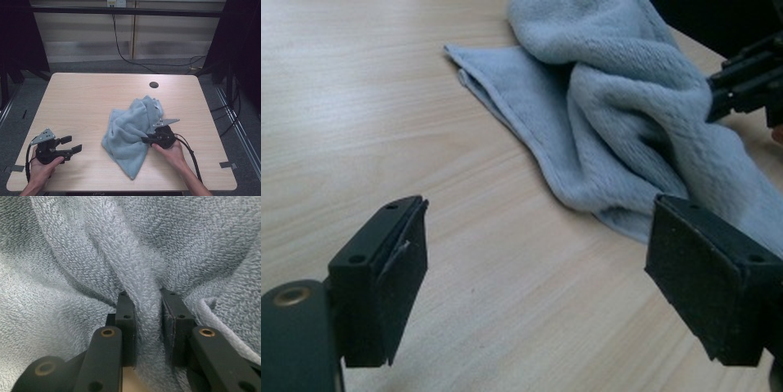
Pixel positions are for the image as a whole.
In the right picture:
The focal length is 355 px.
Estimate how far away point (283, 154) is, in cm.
18.6
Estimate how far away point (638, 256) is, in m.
0.211
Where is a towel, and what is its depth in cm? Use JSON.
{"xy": [613, 115], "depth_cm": 21.7}
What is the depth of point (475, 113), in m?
0.258
